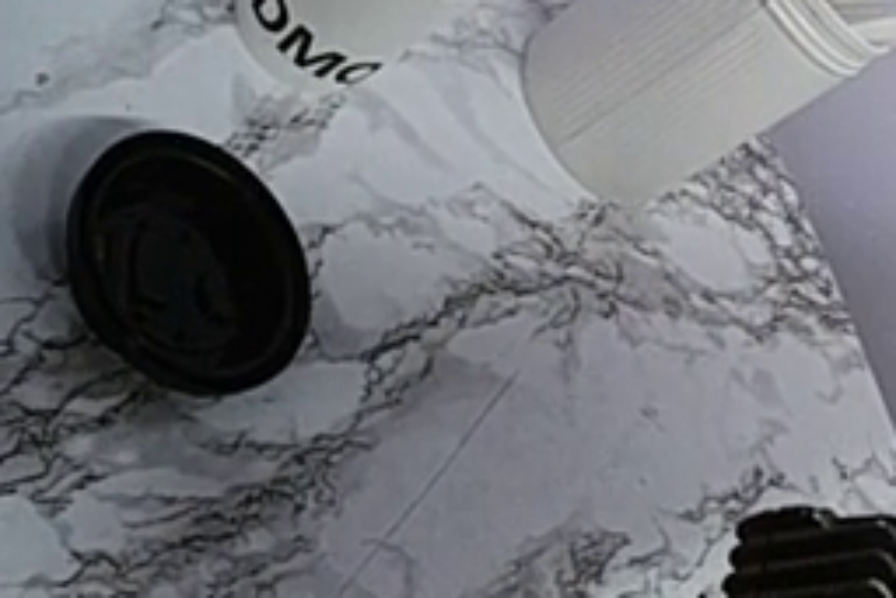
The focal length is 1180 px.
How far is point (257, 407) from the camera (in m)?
0.390
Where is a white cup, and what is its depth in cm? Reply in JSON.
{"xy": [715, 36], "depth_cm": 49.0}
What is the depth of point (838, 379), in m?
0.631
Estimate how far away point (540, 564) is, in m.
0.429
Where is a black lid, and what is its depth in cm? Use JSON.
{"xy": [183, 260], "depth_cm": 39.8}
